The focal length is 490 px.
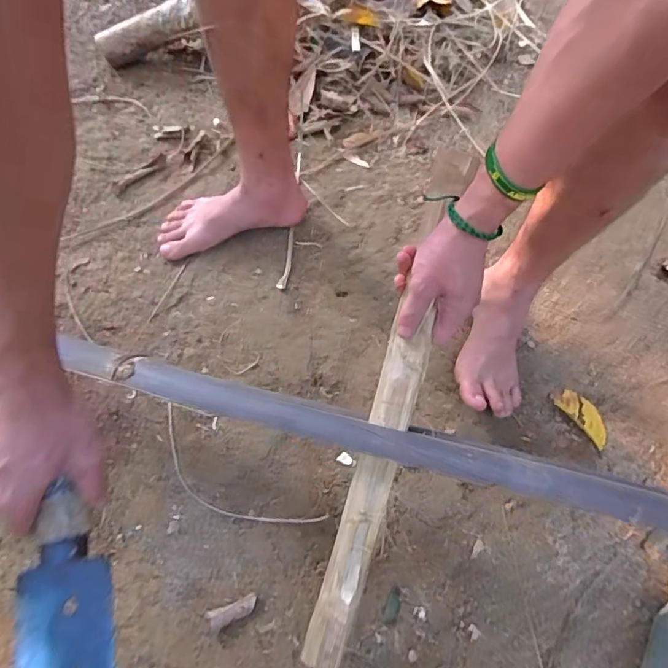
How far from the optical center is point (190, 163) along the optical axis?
87.8 cm

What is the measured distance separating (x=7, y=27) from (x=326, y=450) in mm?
561

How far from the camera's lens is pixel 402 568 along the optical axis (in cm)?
59.1

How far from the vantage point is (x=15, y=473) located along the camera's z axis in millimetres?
348

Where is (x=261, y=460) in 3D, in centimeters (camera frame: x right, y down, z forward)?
(-9.7, 17.0, 66.1)

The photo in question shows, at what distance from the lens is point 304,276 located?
0.787m

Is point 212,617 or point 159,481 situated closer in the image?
point 212,617

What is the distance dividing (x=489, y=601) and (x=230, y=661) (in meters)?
0.305

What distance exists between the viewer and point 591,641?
0.564 meters

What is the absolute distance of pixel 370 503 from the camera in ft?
1.662

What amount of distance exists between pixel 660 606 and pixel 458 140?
764 millimetres

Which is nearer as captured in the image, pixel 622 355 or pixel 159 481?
pixel 159 481

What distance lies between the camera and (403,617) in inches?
22.51

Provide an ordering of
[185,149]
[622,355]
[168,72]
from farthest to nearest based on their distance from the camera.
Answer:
[168,72] → [185,149] → [622,355]

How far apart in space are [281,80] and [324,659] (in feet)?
2.155

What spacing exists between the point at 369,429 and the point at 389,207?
45.5 cm

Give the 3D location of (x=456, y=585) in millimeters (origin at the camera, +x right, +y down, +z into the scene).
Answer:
(145, 297, 584)

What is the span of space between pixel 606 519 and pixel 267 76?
0.690m

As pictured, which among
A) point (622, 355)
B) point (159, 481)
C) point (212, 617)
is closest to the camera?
point (212, 617)

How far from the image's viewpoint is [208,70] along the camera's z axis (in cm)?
97.3

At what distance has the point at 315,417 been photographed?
0.517 metres

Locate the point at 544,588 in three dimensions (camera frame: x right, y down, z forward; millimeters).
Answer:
(249, 302, 586)
